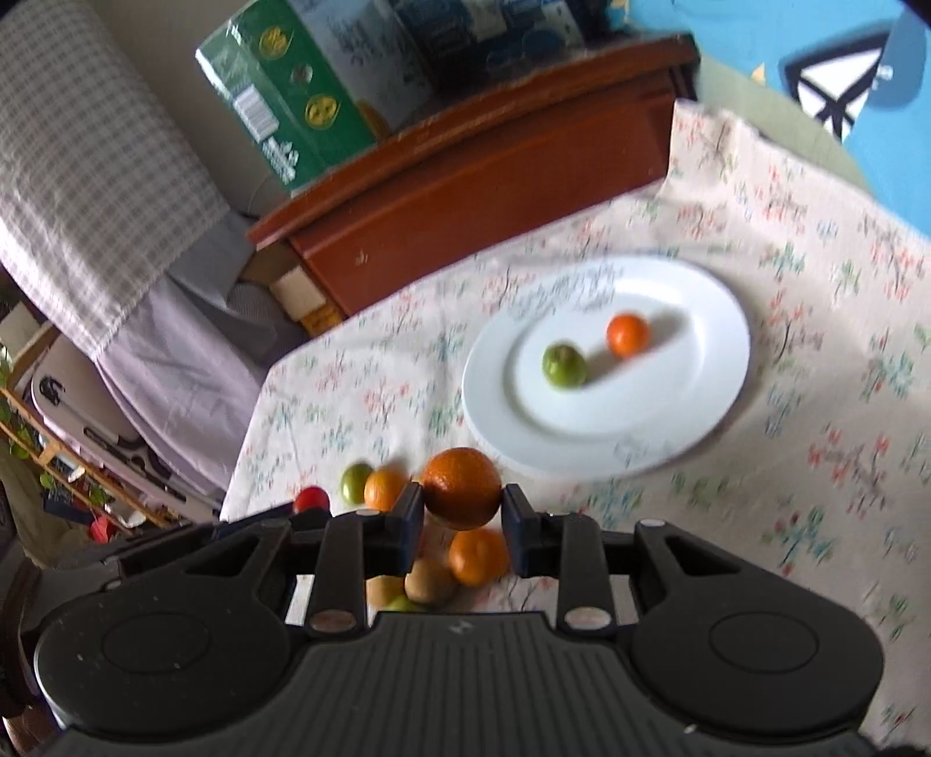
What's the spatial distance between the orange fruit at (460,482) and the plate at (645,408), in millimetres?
About 153 millimetres

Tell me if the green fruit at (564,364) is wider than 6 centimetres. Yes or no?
No

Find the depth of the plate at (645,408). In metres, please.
About 0.244 metres

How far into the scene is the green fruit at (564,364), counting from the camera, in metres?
About 0.264 metres

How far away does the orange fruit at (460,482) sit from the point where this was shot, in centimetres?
About 13.9 centimetres

